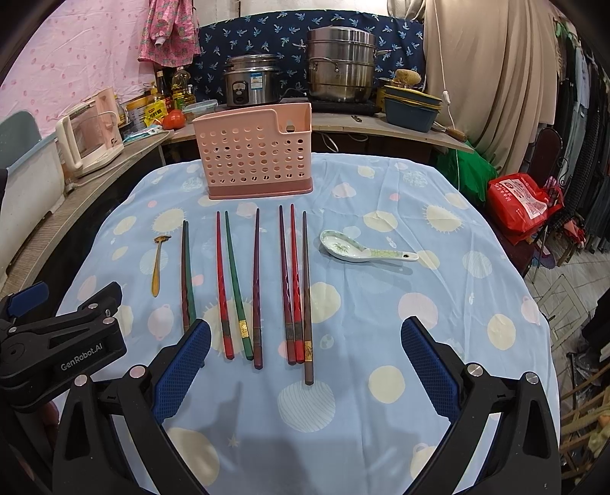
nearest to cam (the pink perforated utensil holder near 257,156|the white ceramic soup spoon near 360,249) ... white ceramic soup spoon
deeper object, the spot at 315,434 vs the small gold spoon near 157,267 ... small gold spoon near 157,267
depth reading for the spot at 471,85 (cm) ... 72
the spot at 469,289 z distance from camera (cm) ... 23
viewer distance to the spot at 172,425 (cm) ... 14
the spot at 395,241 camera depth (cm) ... 30
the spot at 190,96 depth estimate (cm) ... 81
